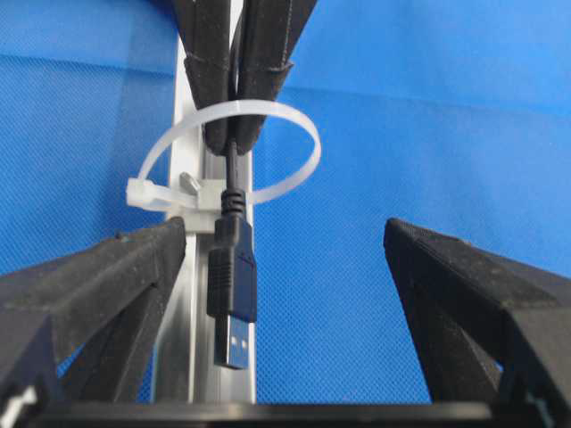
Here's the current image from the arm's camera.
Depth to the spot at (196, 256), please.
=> Depth: 17.6 cm.
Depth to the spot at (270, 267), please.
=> Depth: 20.9 cm.
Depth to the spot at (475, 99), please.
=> Depth: 27.4 cm.
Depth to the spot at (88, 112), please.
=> Depth: 23.1 cm.
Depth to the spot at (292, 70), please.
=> Depth: 26.4 cm.
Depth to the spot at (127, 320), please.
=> Depth: 12.7 cm.
